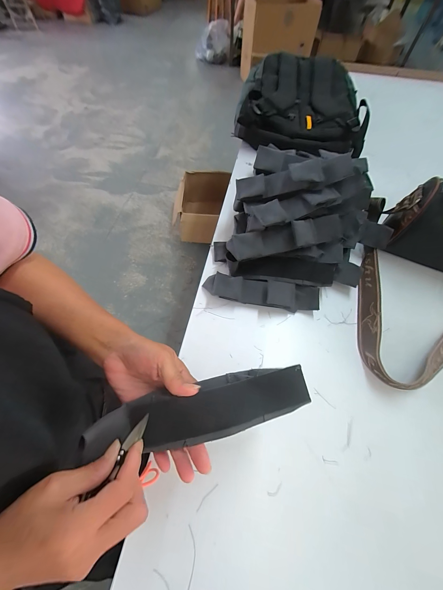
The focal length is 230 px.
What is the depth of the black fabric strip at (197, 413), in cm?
22.7
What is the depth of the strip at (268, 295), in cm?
42.9
